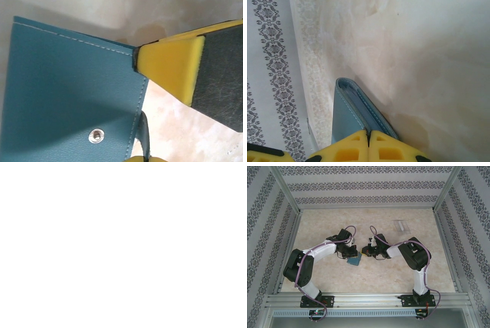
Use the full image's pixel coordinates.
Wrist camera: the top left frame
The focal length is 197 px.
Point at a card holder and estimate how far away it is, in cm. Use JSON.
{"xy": [63, 119], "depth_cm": 10.4}
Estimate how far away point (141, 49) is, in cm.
11.1
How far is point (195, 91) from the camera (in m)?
0.096
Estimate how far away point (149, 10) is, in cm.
12.9
